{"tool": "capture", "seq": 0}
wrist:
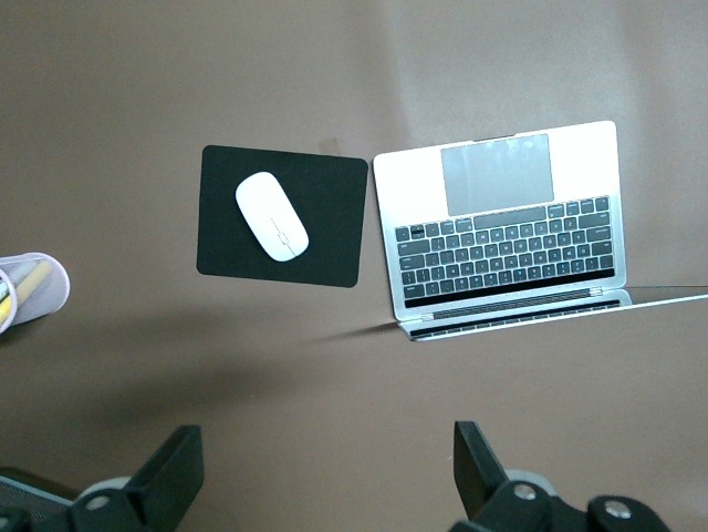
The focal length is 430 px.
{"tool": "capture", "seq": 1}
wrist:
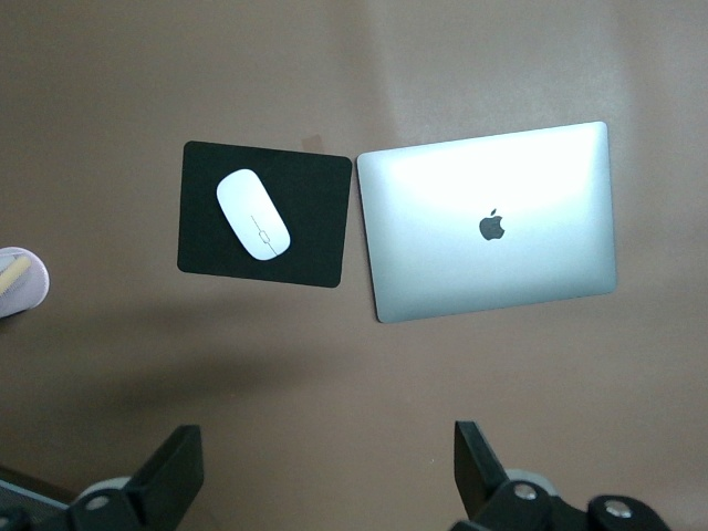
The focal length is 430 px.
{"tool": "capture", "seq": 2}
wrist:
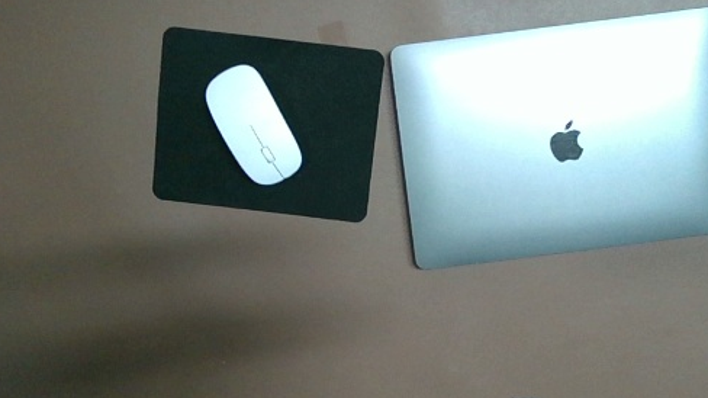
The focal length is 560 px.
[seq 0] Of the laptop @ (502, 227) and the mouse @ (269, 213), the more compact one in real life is the mouse.
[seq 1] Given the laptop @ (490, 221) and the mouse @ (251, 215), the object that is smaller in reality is the mouse.
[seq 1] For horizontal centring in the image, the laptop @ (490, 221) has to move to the left.
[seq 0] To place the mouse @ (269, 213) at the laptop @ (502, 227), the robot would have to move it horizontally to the right in the image.
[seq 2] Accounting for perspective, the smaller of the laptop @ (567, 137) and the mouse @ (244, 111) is the mouse.
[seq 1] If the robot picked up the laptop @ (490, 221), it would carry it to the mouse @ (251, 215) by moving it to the left in the frame.
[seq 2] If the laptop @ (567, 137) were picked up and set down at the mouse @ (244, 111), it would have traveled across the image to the left.
